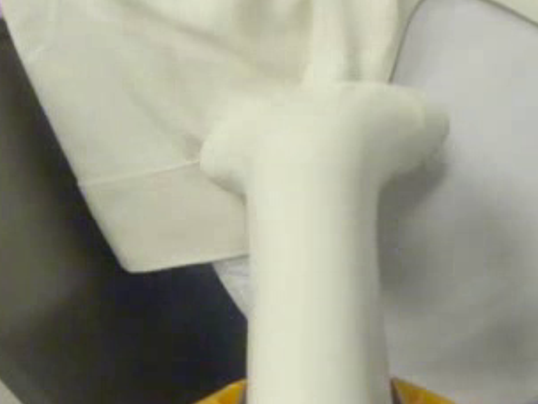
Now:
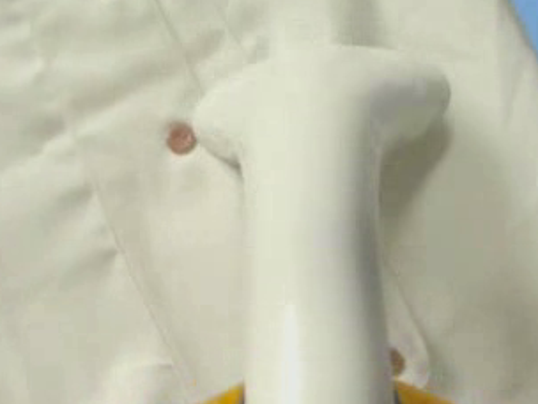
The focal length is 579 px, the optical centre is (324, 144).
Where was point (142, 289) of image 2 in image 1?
out of view
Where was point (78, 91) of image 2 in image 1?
out of view
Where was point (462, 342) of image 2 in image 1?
out of view
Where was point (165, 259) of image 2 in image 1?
out of view
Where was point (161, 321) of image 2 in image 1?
out of view
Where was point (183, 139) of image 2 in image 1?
out of view
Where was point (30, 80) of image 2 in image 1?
out of view
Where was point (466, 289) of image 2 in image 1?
out of view
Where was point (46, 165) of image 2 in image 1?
out of view
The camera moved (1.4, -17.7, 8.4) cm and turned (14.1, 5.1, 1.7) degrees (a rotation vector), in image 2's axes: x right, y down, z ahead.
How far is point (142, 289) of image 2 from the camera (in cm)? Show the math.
In image 1: out of view, so can't triangulate
Estimated depth ≈ 24.6 cm
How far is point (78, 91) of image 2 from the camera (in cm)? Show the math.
In image 1: out of view, so can't triangulate
Estimated depth ≈ 25.9 cm
